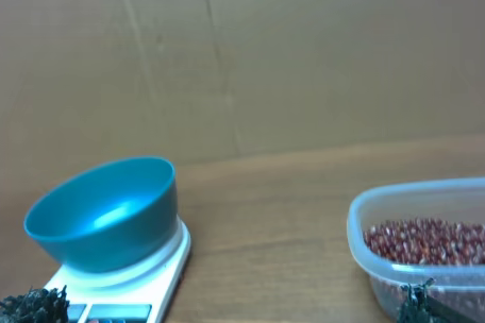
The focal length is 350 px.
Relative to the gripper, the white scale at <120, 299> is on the left.
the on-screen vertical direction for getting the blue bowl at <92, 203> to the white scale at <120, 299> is down
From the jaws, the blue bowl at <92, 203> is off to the left as seen in the photo.
